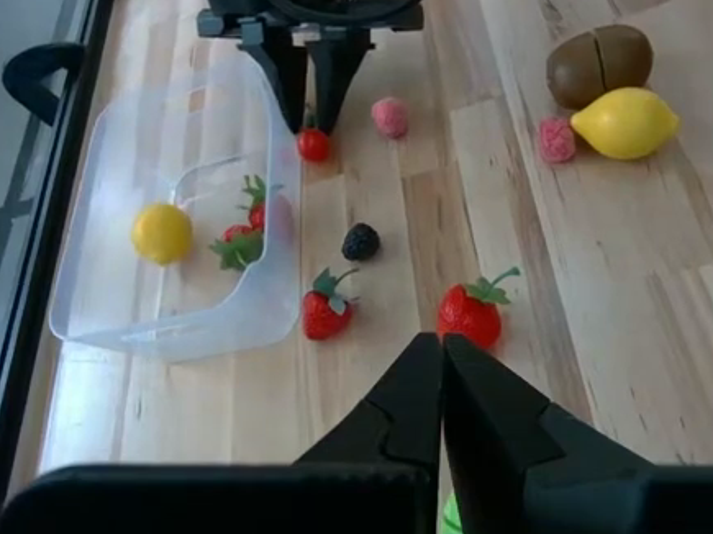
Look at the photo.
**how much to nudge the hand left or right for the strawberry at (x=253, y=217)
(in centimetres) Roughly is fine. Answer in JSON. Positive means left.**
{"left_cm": 12}

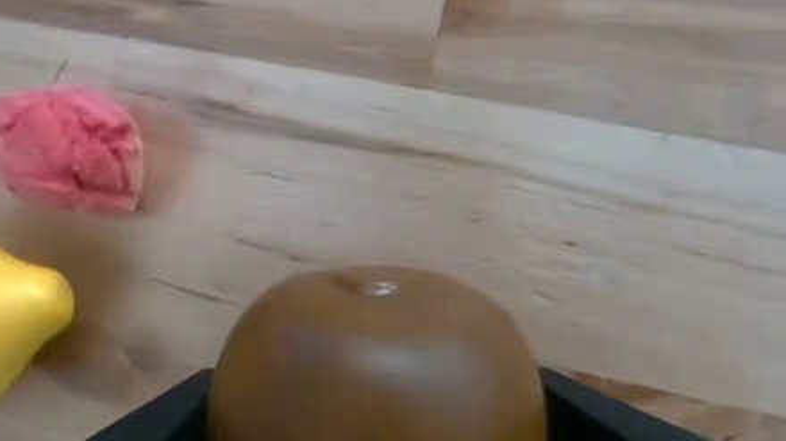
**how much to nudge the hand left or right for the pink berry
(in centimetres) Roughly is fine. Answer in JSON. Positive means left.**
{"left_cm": 5}

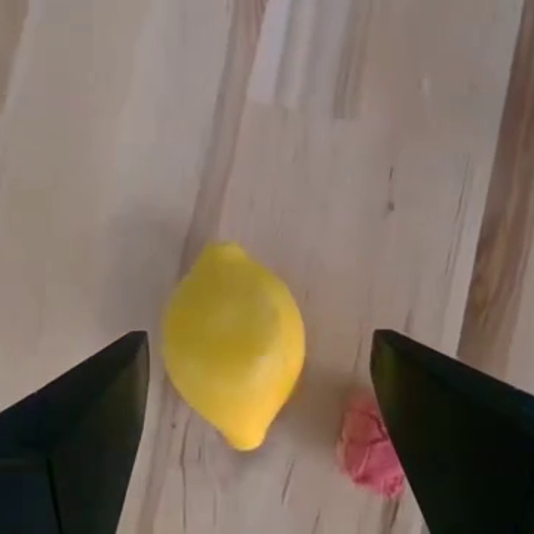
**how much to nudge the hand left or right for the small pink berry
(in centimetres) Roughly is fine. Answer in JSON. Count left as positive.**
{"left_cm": -3}

